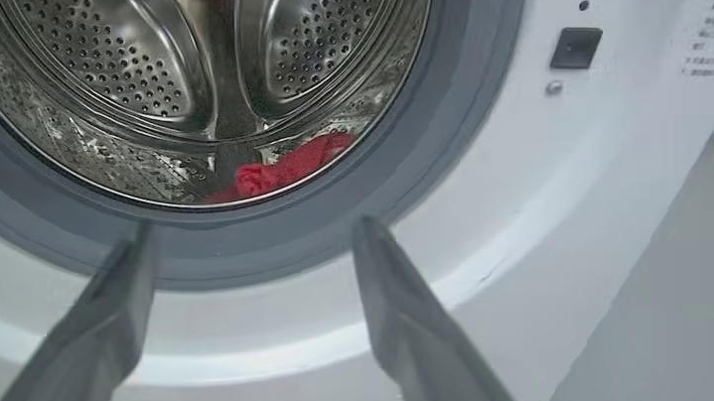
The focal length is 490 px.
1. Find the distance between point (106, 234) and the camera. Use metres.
About 0.307 m.
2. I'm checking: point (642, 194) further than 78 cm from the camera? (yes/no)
No.
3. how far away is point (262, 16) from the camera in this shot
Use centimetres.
About 62.0 cm.
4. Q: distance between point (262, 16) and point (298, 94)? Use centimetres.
About 11.7 cm.
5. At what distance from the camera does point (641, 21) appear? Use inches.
About 11.0 in.
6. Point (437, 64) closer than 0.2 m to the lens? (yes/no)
No.
